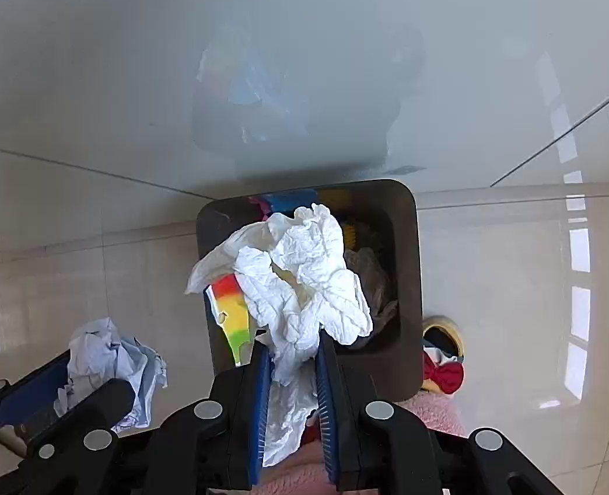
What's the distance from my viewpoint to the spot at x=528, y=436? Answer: About 56 centimetres.
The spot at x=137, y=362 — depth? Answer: About 15 centimetres.
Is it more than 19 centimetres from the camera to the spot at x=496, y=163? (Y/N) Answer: Y.
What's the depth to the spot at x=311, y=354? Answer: About 11 centimetres.
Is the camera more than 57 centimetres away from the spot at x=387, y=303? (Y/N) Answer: N.
